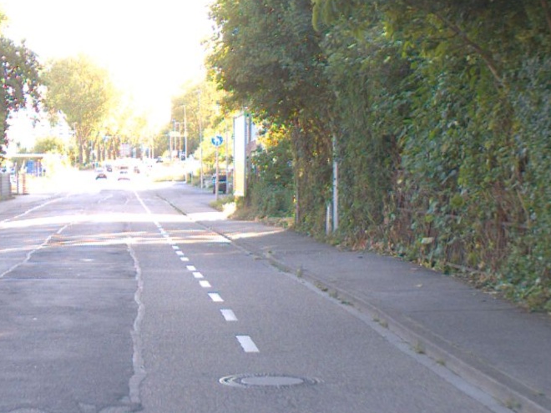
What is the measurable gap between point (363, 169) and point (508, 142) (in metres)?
8.66

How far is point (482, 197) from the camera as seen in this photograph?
17022mm

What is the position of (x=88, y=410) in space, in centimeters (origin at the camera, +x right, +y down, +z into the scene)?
(-118, 122, 844)

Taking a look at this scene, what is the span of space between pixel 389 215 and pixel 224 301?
8.38 meters

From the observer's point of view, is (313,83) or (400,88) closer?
(400,88)

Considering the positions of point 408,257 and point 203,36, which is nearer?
point 408,257

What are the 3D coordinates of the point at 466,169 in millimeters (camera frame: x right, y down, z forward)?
(2490, -464, 17966)

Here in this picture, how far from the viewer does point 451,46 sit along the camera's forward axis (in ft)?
53.8

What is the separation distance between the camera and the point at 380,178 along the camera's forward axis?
23.4 metres

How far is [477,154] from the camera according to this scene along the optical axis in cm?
1758

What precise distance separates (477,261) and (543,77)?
14.4 feet

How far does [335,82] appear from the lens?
82.4 ft

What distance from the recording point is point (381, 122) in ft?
75.5

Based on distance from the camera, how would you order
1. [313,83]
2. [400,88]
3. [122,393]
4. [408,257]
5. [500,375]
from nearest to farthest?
[122,393] → [500,375] → [408,257] → [400,88] → [313,83]

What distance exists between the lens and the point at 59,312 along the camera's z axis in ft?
44.9

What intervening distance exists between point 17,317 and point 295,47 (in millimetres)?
14281

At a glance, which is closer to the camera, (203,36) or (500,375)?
(500,375)

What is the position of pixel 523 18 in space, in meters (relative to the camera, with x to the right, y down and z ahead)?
(2.47, -1.79, 13.68)

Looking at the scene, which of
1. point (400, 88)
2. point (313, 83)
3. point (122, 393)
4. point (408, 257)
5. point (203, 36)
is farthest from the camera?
point (203, 36)

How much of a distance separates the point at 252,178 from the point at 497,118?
3086 cm

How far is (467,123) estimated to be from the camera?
19074 mm

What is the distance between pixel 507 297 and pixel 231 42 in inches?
567

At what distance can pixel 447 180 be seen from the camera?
19581mm
